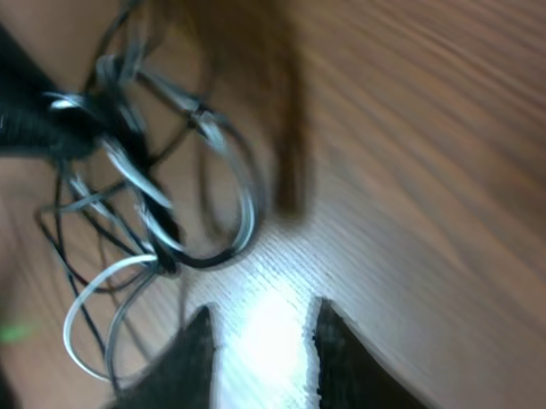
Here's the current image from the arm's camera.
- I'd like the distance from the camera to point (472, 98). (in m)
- Approximately 0.195 metres.
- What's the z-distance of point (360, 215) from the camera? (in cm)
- Somewhere near 22.0 centimetres.
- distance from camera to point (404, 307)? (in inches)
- It's 8.3 inches away.
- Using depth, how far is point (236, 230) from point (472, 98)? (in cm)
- Estimated: 16.0 centimetres.
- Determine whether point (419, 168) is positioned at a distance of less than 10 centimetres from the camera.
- No.
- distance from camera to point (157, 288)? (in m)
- It's 0.286 metres away.
